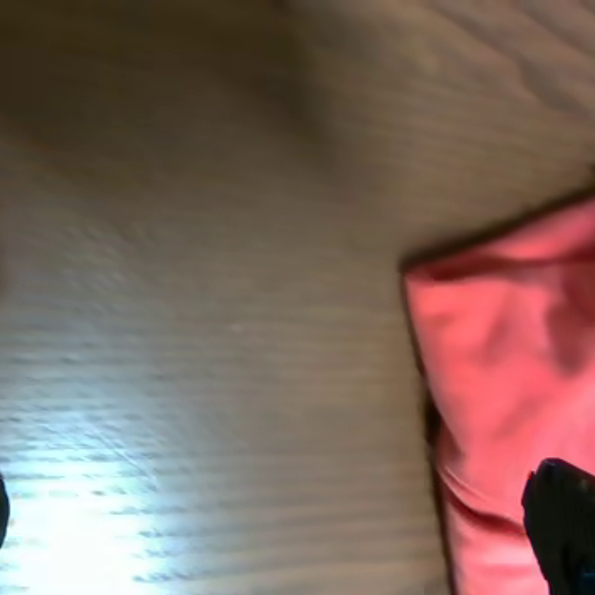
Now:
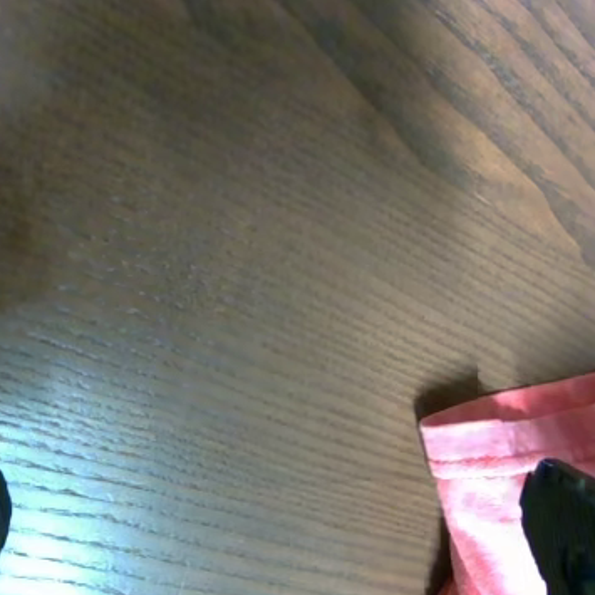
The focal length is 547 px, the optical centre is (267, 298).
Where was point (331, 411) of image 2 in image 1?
[17, 326]
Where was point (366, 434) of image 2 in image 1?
[86, 342]
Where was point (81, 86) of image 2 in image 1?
out of view
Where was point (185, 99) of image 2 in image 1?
out of view
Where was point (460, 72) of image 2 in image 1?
out of view
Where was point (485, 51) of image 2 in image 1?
out of view
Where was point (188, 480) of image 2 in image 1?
out of view
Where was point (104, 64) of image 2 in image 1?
out of view
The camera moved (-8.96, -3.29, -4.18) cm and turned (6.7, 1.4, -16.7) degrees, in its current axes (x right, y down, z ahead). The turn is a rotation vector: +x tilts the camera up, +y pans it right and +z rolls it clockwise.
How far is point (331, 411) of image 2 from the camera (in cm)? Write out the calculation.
Match in image 1: (17, 326)
Lens distortion: small
Without the rotation = (17, 326) rotated by (-6.7, -1.4, 16.7) degrees = (-7, 314)
Shift in x = -7 - 331 = -338 px
Pixels from centre = -7 - 267 = -274 px
Depth = (focal length · move right - pixels from centre · move ahead) / shift = (547 · (-8.96) - (-274) · (-4.18)) / (-338) = (-4901.12 - 1145.32) / (-338) = -6046.44 / (-338) = 17.9 cm
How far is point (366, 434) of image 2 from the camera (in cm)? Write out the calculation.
Match in image 1: (86, 342)
Lens distortion: small
Without the rotation = (86, 342) rotated by (-6.7, -1.4, 16.7) degrees = (55, 350)
Shift in x = 55 - 366 = -311 px
Pixels from centre = 55 - 267 = -212 px
Depth = (focal length · move right - pixels from centre · move ahead) / shift = (547 · (-8.96) - (-212) · (-4.18)) / (-311) = (-4901.12 - 886.16) / (-311) = -5787.28 / (-311) = 18.6 cm
